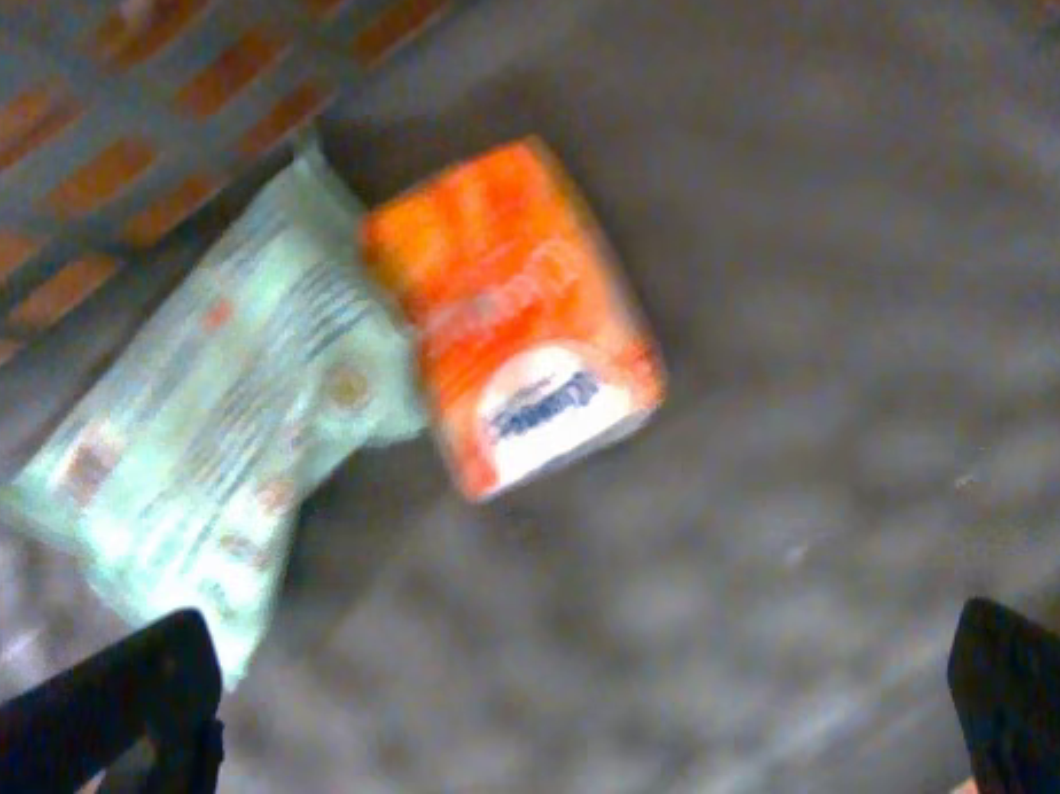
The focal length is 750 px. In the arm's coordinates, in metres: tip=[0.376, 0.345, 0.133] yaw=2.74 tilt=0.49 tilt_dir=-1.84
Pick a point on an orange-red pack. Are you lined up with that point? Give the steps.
Orange-red pack: at (482, 246)
Where the gripper would land: (614, 519)
Error right in the image ≈ -0.031 m
Error up in the image ≈ 0.068 m
Image right, in the arm's axes = (cos(yaw), sin(yaw)) = (cos(2.74), sin(2.74)) = (-0.920, 0.391)
Image up, in the arm's axes = (-sin(yaw), cos(yaw)) = (-0.391, -0.920)
Move = error right * image right + error up * image up = -0.031 * (-0.920, 0.391) + 0.068 * (-0.391, -0.920) = (0.002, -0.075) m
Target = tip + move = (0.376, 0.345) + (0.002, -0.075) = (0.378, 0.270) m
Length of the move = sqrt(0.002^2 + (-0.075)^2) = 0.075 m
Lined up (within 0.02 m)? 0.075 >= 0.02, so no
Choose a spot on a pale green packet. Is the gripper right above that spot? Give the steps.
Pale green packet: at (258, 382)
Where the gripper would land: (614, 519)
Error right in the image ≈ -0.080 m
Error up in the image ≈ 0.035 m
Image right, in the arm's axes = (cos(yaw), sin(yaw)) = (cos(2.74), sin(2.74)) = (-0.920, 0.391)
Image up, in the arm's axes = (-sin(yaw), cos(yaw)) = (-0.391, -0.920)
Move = error right * image right + error up * image up = -0.080 * (-0.920, 0.391) + 0.035 * (-0.391, -0.920) = (0.060, -0.063) m
Target = tip + move = (0.376, 0.345) + (0.060, -0.063) = (0.436, 0.282) m
Length of the move = sqrt(0.060^2 + (-0.063)^2) = 0.087 m
Lined up (within 0.02 m)? 0.087 >= 0.02, so no
